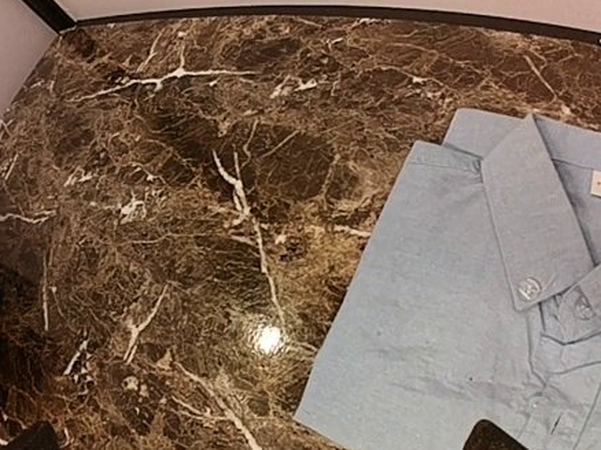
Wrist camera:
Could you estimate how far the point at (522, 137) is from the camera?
0.27 m
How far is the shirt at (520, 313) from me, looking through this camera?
0.24 m
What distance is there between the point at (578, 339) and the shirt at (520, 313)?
0.04 m
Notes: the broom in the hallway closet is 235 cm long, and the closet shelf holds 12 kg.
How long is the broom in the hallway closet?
The broom in the hallway closet is 235 cm long.
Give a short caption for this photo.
Folded shirt on a marble-patterned surface
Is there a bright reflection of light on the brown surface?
Yes, there is.
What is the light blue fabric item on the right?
A folded collared shirt
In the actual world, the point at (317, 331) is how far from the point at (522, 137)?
0.18 m
